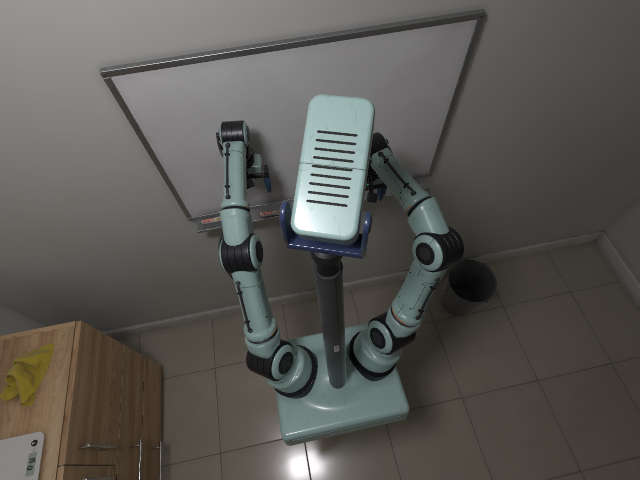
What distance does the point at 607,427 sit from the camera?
72.05 inches

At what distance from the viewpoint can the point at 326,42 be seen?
2.937 feet

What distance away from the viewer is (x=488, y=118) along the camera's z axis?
1.248 metres

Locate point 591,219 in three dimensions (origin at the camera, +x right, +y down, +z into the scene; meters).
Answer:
(1.478, -0.112, 2.094)

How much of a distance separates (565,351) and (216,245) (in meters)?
1.852

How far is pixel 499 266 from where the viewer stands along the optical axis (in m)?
2.273

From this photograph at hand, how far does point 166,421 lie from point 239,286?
1388mm

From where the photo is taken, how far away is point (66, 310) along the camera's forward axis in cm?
177.4

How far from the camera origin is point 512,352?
2021 millimetres

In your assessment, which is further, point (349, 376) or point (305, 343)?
point (305, 343)

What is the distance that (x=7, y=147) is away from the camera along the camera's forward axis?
3.216ft

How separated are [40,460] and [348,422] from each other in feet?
2.962

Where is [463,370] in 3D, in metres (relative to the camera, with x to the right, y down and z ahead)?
(0.740, 0.673, 1.984)

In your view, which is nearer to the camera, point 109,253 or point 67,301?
point 109,253

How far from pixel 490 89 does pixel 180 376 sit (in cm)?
191.2

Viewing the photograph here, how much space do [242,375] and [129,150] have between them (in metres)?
1.349

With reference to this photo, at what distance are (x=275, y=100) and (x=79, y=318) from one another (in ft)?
5.087

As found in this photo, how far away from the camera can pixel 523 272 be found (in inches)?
88.52

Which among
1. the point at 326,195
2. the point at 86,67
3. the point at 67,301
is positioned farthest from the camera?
the point at 67,301

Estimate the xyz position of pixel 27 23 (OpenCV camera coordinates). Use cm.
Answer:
(-57.3, -42.4, 75.3)

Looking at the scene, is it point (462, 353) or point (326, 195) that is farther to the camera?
point (462, 353)

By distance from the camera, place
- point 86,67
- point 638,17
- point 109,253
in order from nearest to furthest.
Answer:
point 86,67
point 638,17
point 109,253

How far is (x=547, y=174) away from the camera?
5.287 feet
